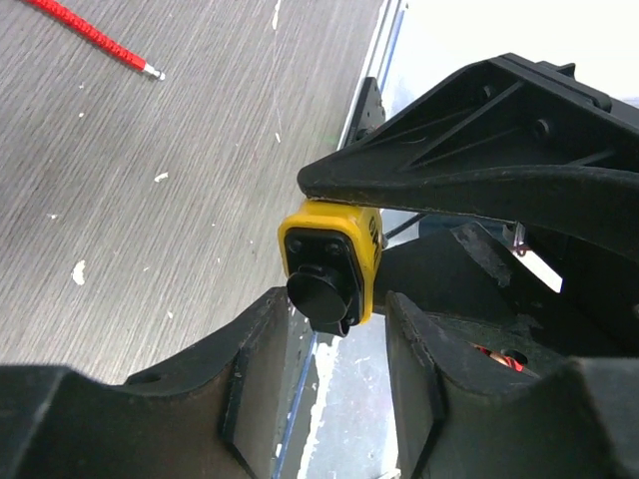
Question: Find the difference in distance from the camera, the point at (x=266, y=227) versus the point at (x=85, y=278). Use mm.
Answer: by 135 millimetres

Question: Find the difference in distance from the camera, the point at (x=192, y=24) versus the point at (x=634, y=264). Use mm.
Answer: by 123 millimetres

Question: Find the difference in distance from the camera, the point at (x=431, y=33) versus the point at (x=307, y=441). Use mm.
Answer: by 246 millimetres

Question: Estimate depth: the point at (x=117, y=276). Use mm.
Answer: The point at (x=117, y=276) sits about 211 millimetres away.

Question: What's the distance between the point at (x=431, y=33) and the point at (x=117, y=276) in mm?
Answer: Roughly 631 millimetres in a straight line.

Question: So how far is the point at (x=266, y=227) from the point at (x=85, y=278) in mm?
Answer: Around 152 millimetres.

